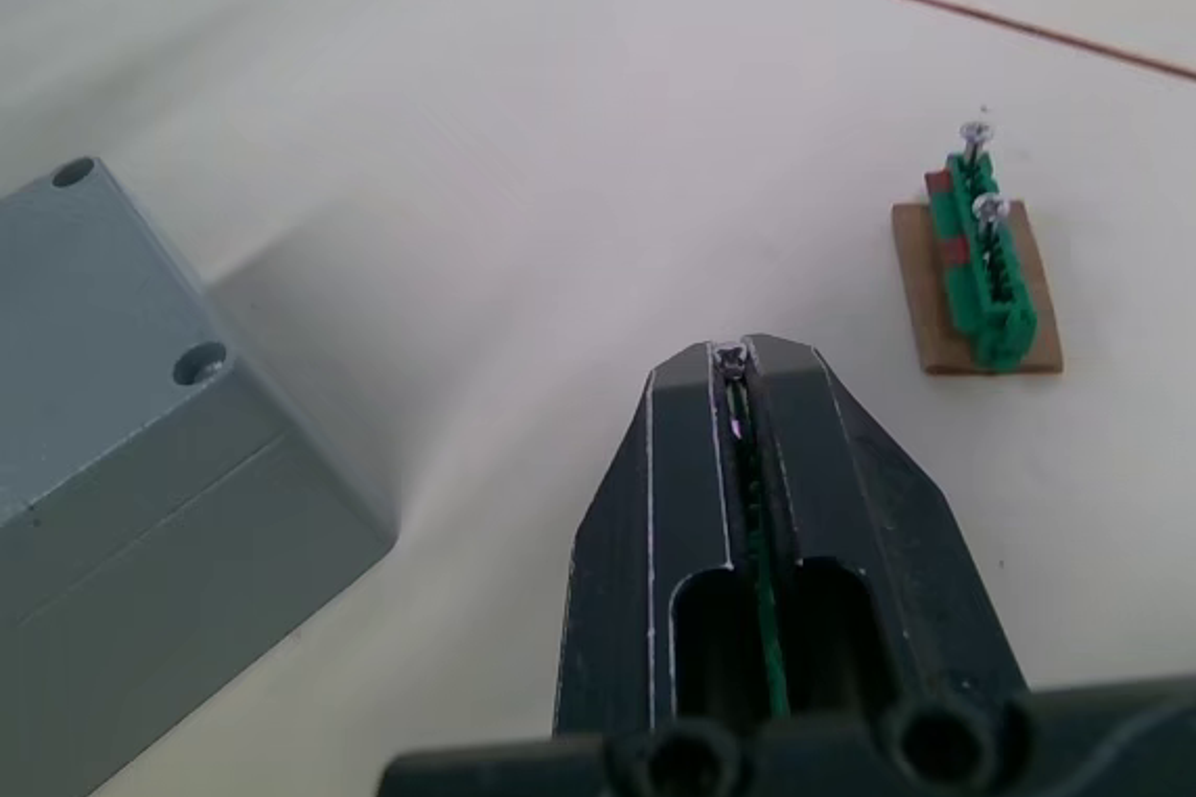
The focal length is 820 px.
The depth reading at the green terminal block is 14.0 cm.
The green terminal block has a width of 1.3 cm.
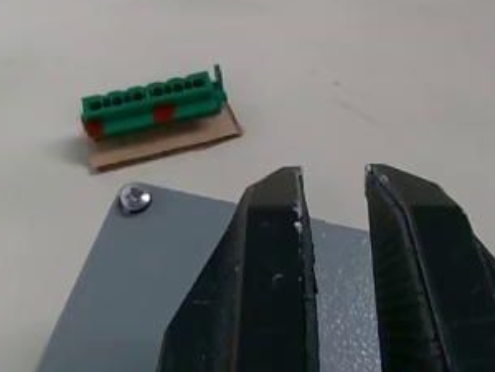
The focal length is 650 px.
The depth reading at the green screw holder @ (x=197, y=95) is 21.6 cm.
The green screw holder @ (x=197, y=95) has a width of 1.4 cm.
